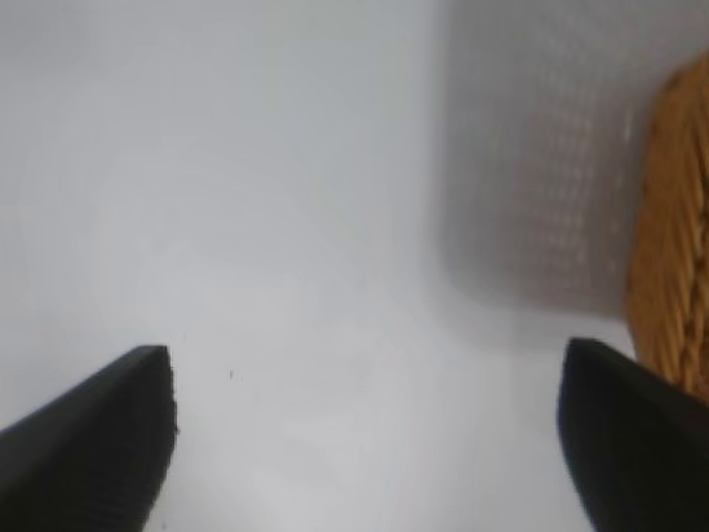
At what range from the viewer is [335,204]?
0.285 m

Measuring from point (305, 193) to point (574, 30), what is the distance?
0.130 metres

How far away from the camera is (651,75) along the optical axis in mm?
279

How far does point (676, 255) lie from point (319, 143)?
0.142 m

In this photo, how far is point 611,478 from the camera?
10.5 centimetres

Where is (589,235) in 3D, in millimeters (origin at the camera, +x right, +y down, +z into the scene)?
(106, -14, 299)

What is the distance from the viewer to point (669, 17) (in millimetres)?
272

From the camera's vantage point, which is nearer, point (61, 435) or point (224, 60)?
point (61, 435)

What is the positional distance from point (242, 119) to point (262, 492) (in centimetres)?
17.8

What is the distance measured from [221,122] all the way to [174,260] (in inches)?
2.45

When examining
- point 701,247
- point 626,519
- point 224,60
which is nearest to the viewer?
point 626,519

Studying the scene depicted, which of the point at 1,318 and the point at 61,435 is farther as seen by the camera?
the point at 1,318

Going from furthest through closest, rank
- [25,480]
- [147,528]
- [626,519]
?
[147,528], [626,519], [25,480]

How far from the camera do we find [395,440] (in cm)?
32.5

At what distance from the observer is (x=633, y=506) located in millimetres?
97

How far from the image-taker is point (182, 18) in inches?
10.13

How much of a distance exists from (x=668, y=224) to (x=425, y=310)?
0.110m

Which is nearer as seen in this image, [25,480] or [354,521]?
[25,480]

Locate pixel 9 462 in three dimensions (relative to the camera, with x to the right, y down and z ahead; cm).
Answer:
(-4.0, 2.3, 8.0)

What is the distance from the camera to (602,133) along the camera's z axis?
0.285 metres

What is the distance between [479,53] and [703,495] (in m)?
0.224

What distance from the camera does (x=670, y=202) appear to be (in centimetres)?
23.5

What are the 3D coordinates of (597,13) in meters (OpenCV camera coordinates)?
(0.099, -0.104, 0.270)
